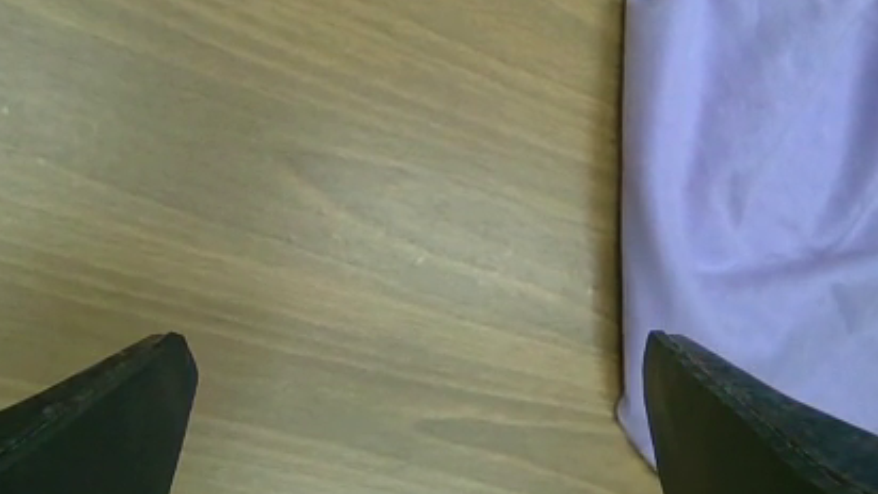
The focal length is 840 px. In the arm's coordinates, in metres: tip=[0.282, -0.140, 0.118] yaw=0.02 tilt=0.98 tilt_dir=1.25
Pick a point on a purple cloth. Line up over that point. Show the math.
Purple cloth: pixel (876, 120)
Going straight down, the gripper lands at: (270, 319)
Offset right in the picture ≈ 0.258 m
Offset up in the picture ≈ 0.076 m
Picture right, in the arm's axes = (cos(yaw), sin(yaw)) = (cos(0.02), sin(0.02)) = (1.000, 0.020)
Picture up, in the arm's axes = (-sin(yaw), cos(yaw)) = (-0.020, 1.000)
Move = offset right × picture right + offset up × picture up = 0.258 × (1.000, 0.020) + 0.076 × (-0.020, 1.000) = (0.256, 0.081) m
Goal = tip + move = (0.282, -0.140) + (0.256, 0.081) = (0.538, -0.059) m
Distance to move = √(0.256² + 0.081²) = 0.269 m
Lined up before the move (within 0.02 m)? 0.269 ≥ 0.02, so no
